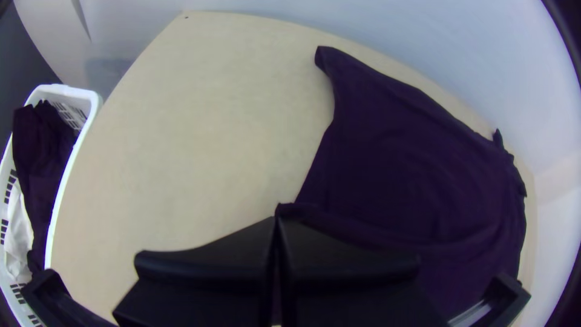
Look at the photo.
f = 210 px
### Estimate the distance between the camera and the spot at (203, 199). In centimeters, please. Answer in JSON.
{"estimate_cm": 18.5}

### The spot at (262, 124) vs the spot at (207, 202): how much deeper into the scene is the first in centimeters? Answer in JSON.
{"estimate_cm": 3.3}

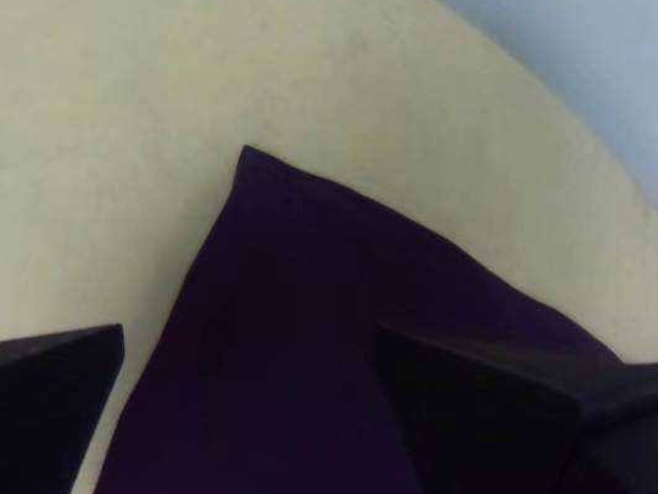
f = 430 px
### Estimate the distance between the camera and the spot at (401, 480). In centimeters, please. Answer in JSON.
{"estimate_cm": 17.8}

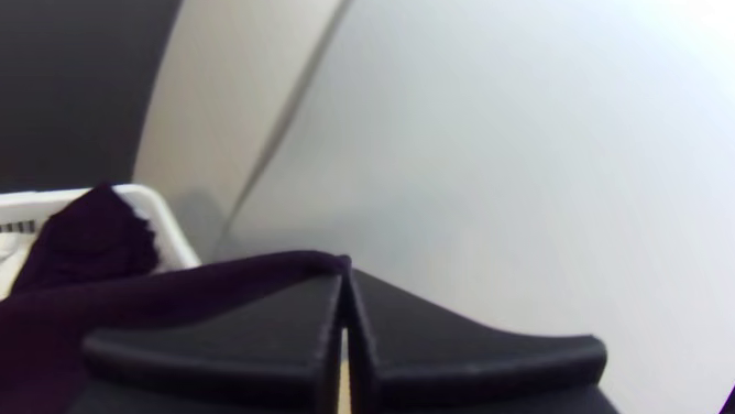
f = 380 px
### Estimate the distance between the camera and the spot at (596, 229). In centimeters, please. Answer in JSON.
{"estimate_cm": 41.6}

